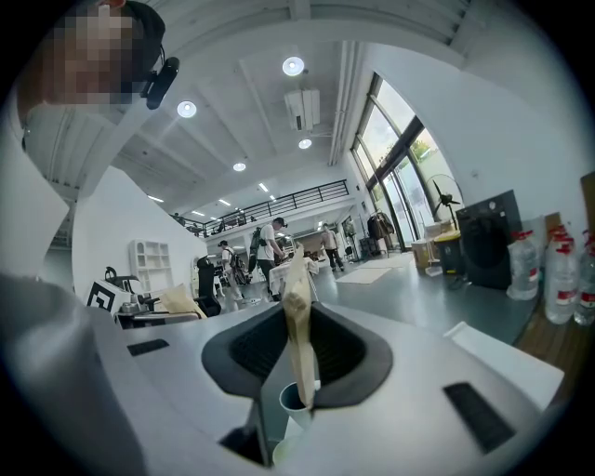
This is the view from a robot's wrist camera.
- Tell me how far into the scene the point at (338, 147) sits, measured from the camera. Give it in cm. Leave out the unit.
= 490.8
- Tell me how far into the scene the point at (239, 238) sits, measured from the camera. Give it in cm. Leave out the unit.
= 638.3
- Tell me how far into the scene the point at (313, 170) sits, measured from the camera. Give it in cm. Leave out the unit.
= 613.3
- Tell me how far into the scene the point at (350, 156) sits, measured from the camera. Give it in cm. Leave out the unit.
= 486.4
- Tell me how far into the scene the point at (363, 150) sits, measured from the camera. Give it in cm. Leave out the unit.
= 419.3
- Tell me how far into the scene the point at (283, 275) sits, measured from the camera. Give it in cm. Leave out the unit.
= 178.3
